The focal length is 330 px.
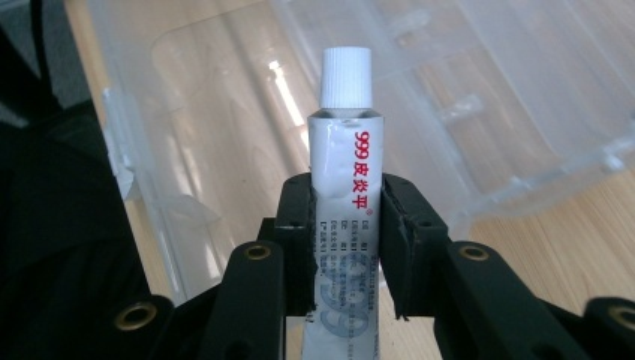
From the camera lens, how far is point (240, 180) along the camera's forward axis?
305mm

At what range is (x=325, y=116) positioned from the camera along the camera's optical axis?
9.0 cm

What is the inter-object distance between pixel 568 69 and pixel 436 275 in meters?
0.394

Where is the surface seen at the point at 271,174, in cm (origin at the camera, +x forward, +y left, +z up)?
(30.7, 4.2, 0.5)

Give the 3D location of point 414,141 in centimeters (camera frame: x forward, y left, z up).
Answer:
(32.1, -9.6, 3.7)

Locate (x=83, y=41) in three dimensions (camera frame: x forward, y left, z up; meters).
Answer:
(0.339, 0.245, 0.145)

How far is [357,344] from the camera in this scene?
3.63 inches

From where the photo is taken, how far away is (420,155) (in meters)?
0.317

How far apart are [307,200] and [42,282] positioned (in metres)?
0.299

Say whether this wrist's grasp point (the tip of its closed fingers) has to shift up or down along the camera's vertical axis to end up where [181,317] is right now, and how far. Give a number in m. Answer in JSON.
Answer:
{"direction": "down", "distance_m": 0.021}

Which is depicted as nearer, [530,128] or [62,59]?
[530,128]

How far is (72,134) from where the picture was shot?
442 mm

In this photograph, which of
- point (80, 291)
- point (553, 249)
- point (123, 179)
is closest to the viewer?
point (123, 179)

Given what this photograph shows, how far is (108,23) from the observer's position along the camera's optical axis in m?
0.346

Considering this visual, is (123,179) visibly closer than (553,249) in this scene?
Yes

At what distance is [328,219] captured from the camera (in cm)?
9.2

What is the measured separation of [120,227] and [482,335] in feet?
1.086

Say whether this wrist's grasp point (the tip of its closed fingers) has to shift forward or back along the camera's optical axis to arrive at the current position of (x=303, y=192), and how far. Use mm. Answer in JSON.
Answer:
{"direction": "back", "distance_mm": 21}

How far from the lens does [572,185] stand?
1.032 feet

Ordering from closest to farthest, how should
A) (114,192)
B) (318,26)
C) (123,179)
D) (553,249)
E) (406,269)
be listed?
(406,269) < (123,179) < (553,249) < (114,192) < (318,26)

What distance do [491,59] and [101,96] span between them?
409mm

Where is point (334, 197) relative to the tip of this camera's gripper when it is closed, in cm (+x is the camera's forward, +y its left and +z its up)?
(-2.2, 0.4, 0.2)

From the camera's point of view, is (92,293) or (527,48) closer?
(92,293)

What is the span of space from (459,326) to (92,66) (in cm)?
39.9

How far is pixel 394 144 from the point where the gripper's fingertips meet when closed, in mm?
221

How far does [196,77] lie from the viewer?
1.090 ft

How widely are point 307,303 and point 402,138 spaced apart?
26.4 centimetres
